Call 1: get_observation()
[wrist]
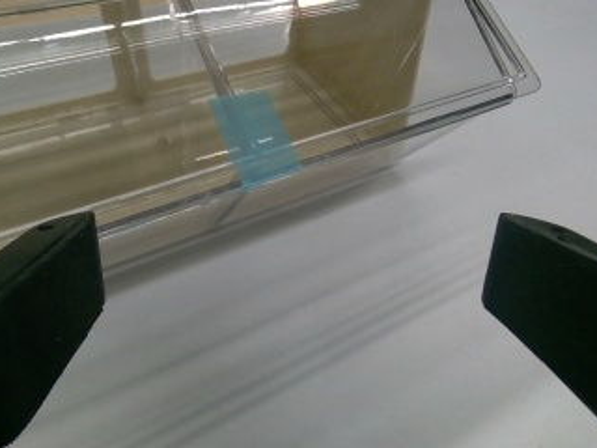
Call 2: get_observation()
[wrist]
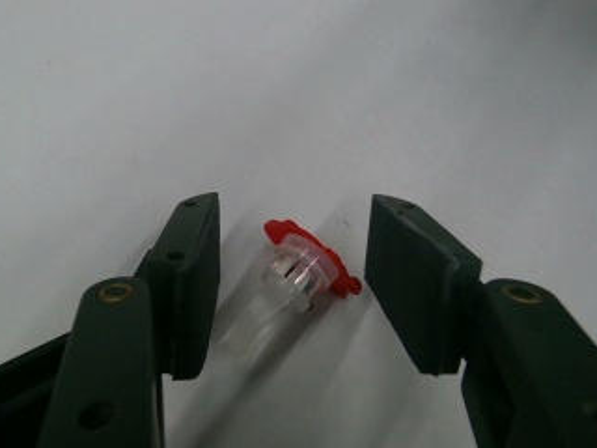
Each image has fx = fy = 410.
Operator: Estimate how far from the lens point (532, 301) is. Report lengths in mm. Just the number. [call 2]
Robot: 65
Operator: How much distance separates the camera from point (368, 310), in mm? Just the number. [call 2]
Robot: 100
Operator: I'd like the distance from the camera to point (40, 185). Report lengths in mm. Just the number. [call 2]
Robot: 94
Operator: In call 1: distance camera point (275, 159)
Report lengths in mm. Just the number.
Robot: 123
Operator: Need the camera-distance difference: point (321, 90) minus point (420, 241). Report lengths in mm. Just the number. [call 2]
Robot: 47
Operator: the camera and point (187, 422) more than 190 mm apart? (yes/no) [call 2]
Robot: No.
